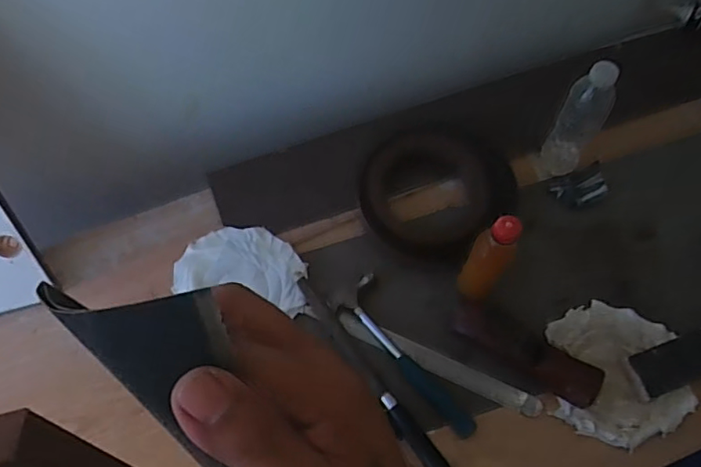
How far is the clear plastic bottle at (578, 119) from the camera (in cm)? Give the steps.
Edges: (610, 60), (551, 177)
Real size ~ 17.9 cm
Size in the image = sqrt((610 - 551)**2 + (177 - 60)**2) = 131 px
Focal length ~ 570 px
Depth = focal length * real size / size in the image = 570 * 17.9 / 131 = 77.9 cm
